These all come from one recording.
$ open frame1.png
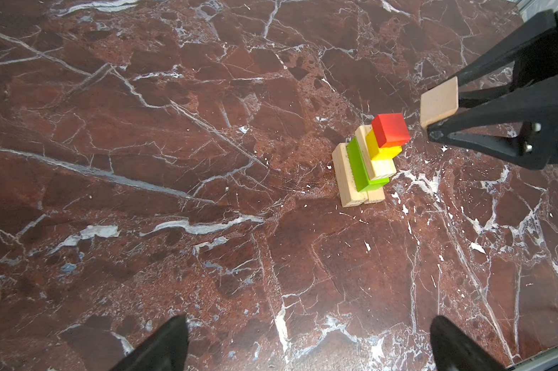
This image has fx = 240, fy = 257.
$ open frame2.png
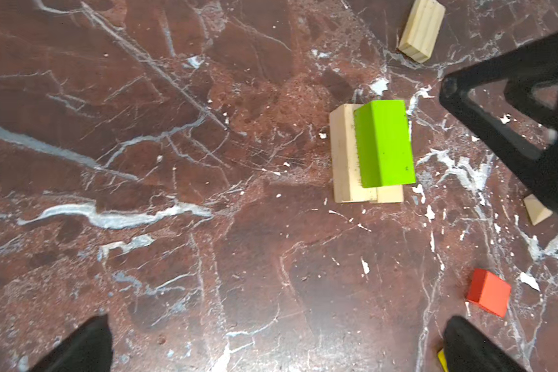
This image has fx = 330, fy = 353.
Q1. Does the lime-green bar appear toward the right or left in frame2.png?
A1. Right.

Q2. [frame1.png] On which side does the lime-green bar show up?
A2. Right.

